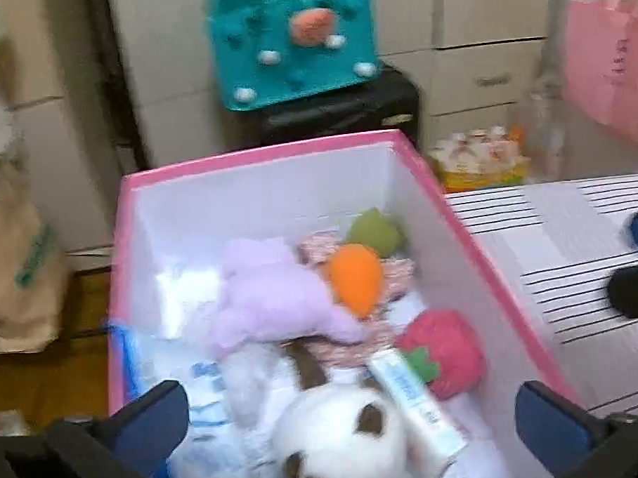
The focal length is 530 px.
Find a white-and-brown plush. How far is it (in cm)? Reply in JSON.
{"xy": [341, 456], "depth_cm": 24.2}
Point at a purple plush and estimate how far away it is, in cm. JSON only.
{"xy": [270, 302], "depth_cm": 32.4}
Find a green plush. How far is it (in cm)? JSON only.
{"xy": [376, 231], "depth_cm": 40.7}
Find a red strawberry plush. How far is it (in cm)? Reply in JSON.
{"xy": [446, 351], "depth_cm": 31.3}
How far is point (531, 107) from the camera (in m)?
1.274
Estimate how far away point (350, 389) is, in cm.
26.9
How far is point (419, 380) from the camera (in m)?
0.309
